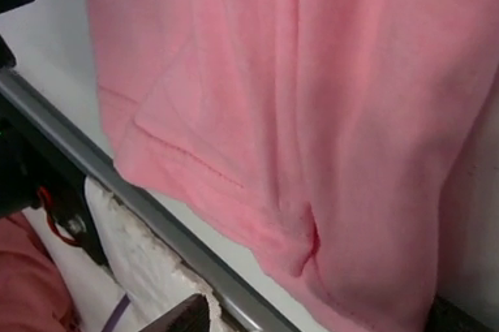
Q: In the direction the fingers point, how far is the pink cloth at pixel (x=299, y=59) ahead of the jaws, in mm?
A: Estimated 24 mm.
